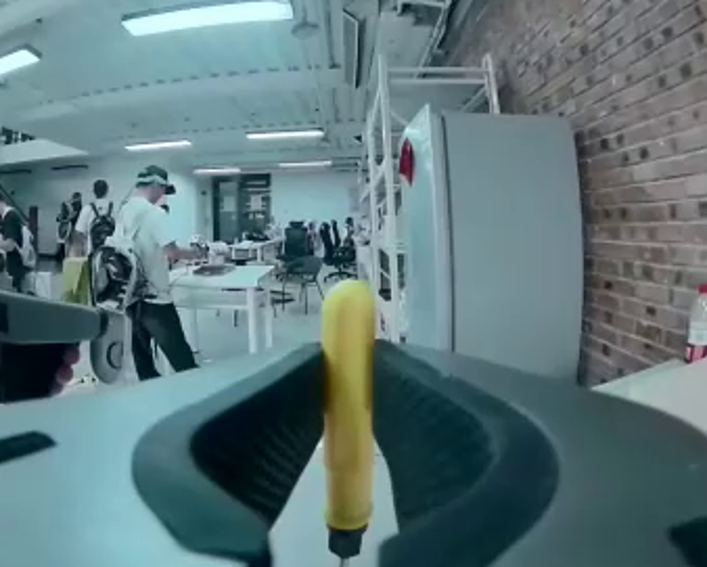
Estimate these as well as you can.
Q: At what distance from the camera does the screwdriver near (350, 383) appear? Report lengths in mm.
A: It's roughly 114 mm from the lens.
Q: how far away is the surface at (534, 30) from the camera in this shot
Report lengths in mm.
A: 976 mm from the camera.
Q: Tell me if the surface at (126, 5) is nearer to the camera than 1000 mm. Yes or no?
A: No.
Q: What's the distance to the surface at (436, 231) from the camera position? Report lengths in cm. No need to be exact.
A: Somewhere near 93 cm.
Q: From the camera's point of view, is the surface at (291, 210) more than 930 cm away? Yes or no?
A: No.
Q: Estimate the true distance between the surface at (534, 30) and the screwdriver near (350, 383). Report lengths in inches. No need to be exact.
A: Just about 64 in.
